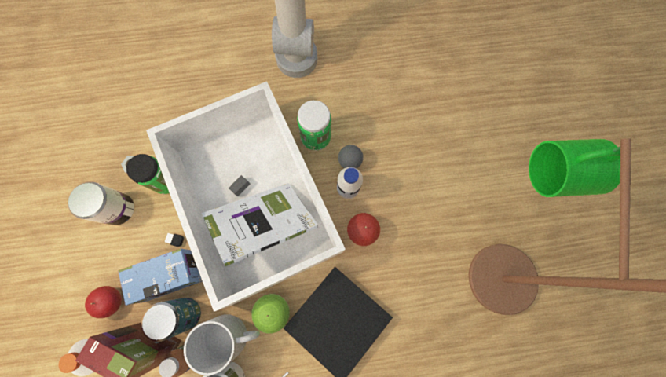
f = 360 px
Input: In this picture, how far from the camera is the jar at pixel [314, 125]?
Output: 714 mm
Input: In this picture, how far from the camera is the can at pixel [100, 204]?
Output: 686 mm
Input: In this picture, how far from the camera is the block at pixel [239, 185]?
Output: 779 mm
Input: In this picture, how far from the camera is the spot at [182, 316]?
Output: 651 mm
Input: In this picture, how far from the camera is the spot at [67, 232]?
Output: 782 mm
